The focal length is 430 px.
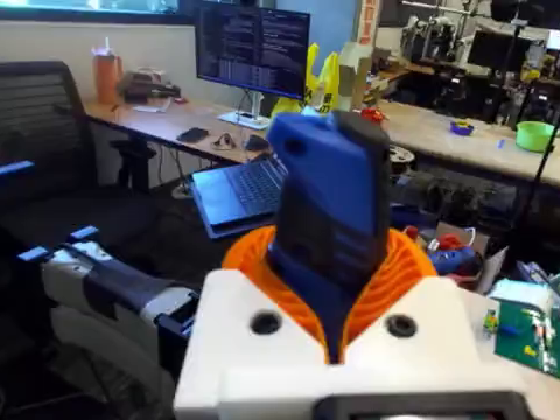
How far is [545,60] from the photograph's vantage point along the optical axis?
505.3 cm

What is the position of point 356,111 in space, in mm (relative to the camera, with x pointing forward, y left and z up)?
(2375, -433, 559)

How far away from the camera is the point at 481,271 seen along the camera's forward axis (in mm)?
1050

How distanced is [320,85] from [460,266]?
118.3 centimetres

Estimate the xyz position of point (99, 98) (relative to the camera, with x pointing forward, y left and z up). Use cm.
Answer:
(220.9, 89.1, 55.7)

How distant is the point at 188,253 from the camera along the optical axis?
250.6 centimetres

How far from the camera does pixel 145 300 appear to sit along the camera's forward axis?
1.480ft

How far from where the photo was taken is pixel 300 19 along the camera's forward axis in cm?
179.2

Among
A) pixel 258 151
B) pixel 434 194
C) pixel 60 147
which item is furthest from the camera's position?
pixel 434 194

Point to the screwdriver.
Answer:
(333, 210)

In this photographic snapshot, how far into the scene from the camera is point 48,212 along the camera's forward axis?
1882mm

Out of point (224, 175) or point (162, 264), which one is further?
point (162, 264)

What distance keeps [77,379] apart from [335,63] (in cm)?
164.4

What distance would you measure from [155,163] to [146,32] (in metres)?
0.859

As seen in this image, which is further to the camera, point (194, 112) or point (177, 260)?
point (177, 260)

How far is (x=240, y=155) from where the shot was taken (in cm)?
170.4

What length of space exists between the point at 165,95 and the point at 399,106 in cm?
148.6

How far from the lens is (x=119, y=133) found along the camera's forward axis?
2.304m
